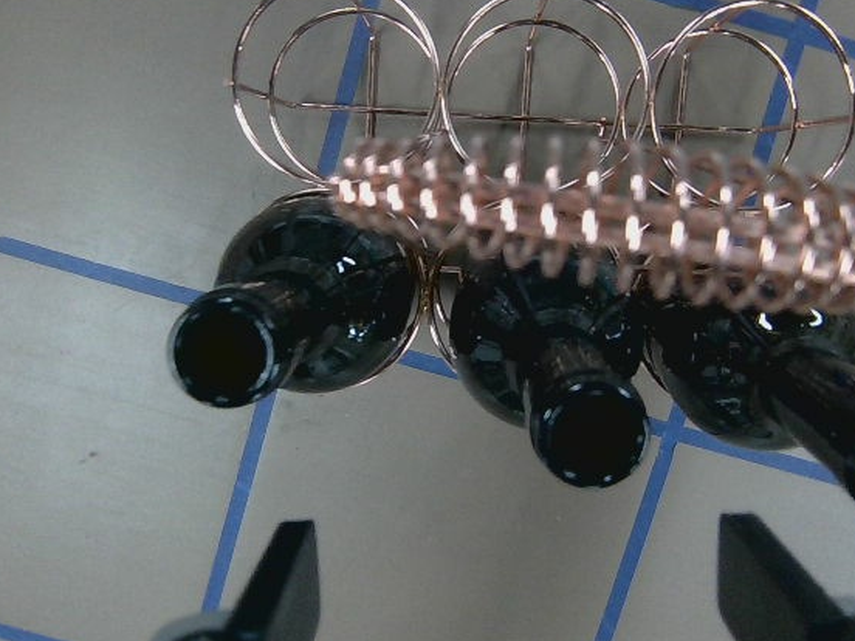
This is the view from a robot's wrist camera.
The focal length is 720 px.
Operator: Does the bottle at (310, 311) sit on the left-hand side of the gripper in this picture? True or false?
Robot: True
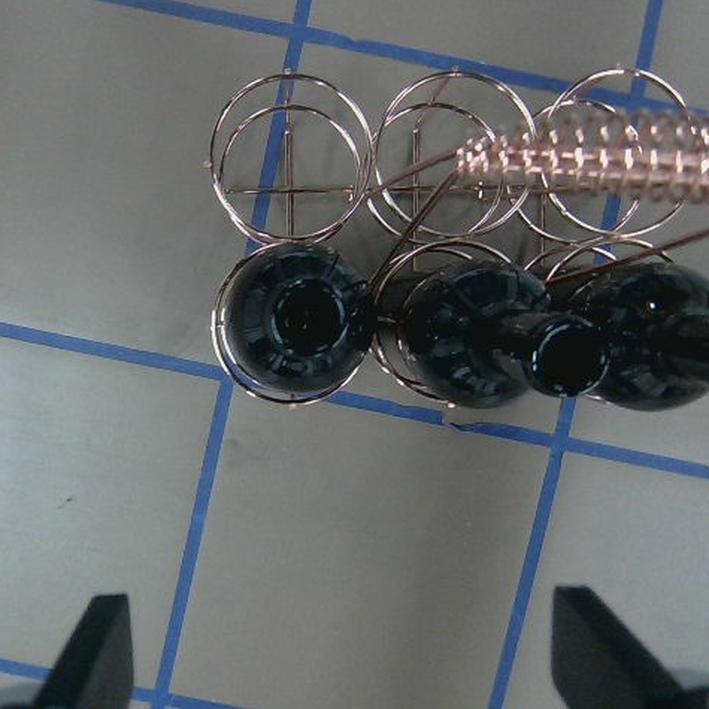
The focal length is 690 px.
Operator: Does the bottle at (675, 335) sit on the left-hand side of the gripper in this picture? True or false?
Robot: False
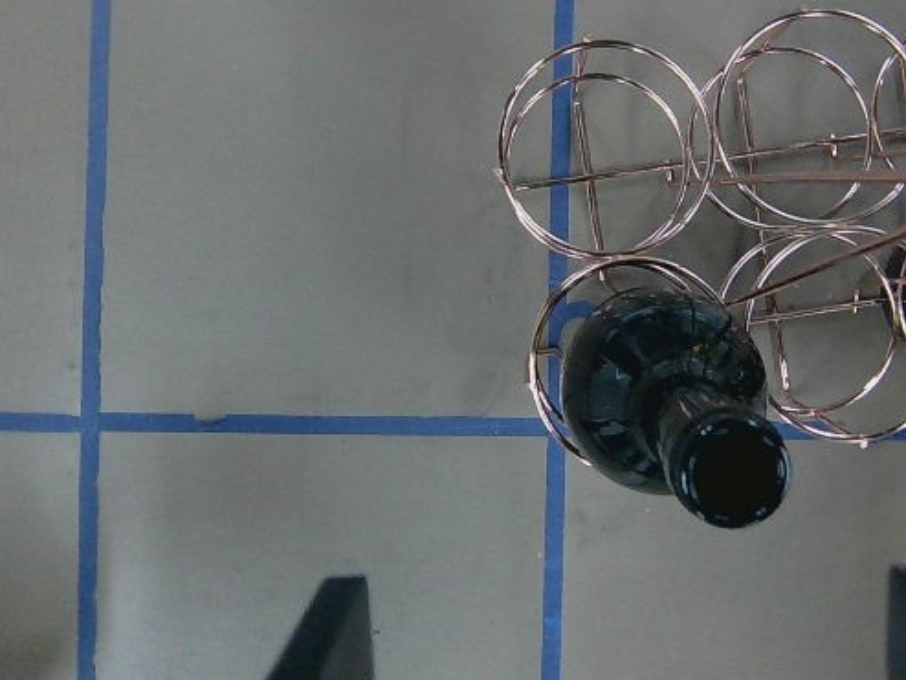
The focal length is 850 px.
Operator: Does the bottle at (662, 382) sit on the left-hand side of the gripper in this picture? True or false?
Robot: False
